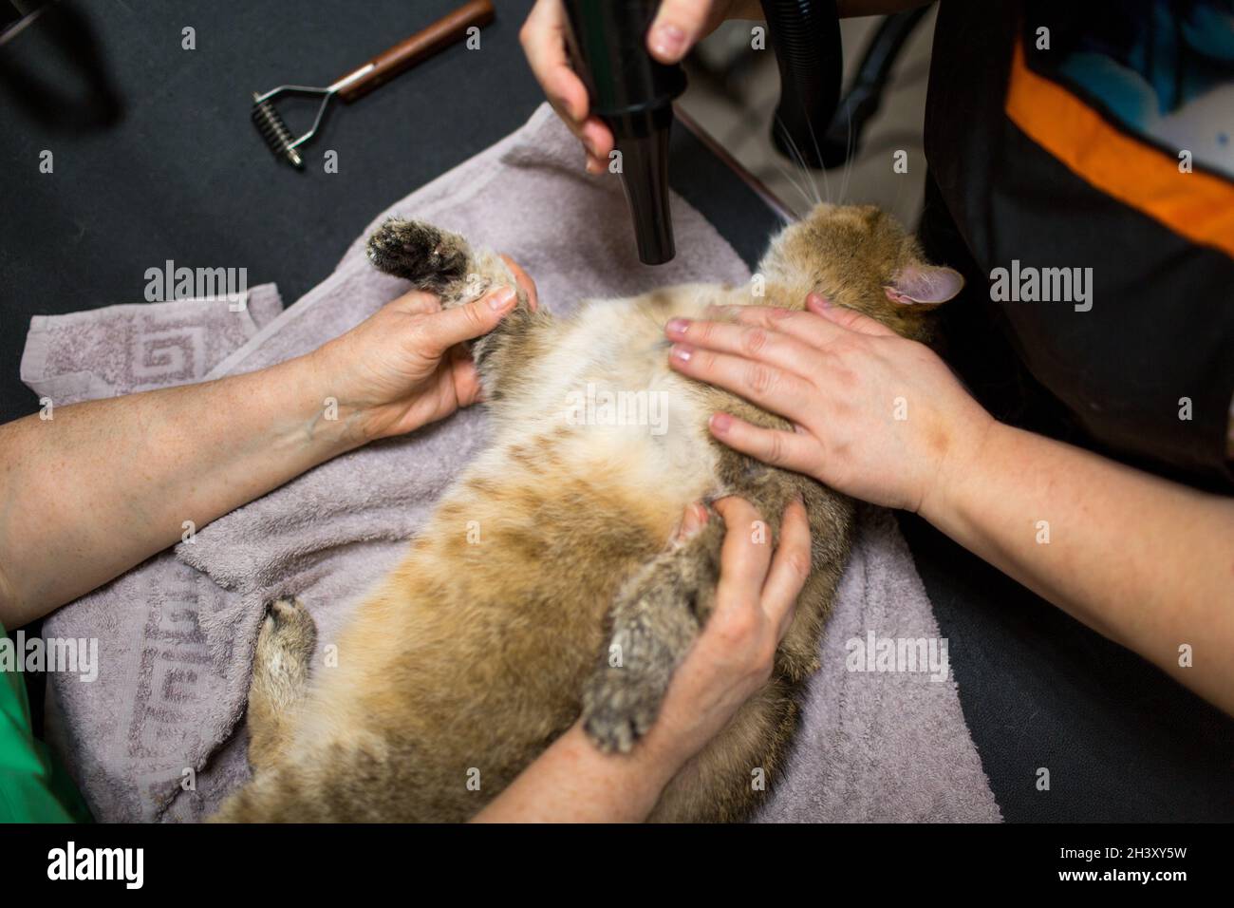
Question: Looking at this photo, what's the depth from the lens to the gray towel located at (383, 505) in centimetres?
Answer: 66.3 cm.

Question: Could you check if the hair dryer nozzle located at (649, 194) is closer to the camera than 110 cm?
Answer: Yes.

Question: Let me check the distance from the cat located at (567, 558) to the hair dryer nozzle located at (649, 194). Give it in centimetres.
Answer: 20.5 cm.

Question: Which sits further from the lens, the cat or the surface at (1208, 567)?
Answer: The cat.

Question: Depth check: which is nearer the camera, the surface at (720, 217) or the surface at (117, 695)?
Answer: The surface at (117, 695).

